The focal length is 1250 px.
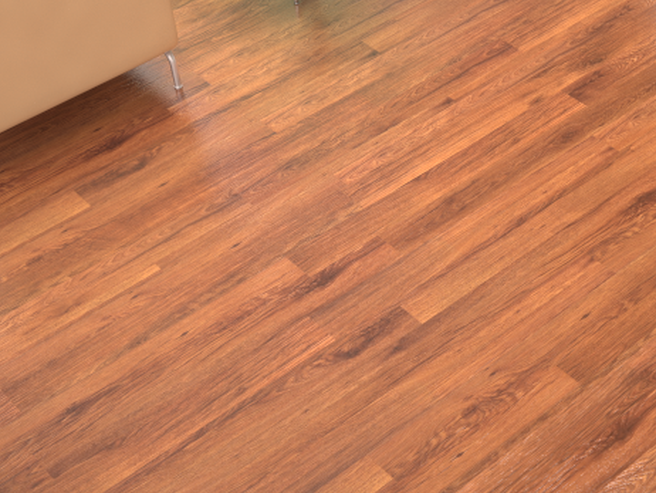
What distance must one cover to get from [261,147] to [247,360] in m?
0.95

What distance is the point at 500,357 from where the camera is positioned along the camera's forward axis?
348 cm

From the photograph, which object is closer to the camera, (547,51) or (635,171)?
(635,171)

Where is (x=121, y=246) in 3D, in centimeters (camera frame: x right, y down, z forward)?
(-63, 0, 396)

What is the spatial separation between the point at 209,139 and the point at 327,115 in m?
0.41

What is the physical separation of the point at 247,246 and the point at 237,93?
80 cm

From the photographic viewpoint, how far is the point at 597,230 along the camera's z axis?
3.82 metres

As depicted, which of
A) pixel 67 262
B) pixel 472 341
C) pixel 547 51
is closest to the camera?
pixel 472 341

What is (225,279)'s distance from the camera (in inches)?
150

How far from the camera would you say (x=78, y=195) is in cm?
415

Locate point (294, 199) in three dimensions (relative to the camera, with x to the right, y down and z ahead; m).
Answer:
(-0.10, -0.15, 4.05)

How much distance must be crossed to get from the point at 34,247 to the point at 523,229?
1.51 m

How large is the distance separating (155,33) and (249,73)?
1.29 ft

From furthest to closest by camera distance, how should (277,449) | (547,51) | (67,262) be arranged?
(547,51)
(67,262)
(277,449)

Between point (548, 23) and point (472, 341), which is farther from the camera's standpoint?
point (548, 23)

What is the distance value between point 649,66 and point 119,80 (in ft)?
6.21

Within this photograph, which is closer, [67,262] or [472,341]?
[472,341]

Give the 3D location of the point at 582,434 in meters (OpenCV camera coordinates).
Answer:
(0.67, 0.50, 3.26)

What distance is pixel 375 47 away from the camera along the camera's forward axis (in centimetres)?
463

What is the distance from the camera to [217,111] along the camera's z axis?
14.5ft

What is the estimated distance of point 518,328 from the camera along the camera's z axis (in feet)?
11.7

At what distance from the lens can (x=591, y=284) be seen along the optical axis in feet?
12.0

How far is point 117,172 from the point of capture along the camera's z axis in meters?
4.22
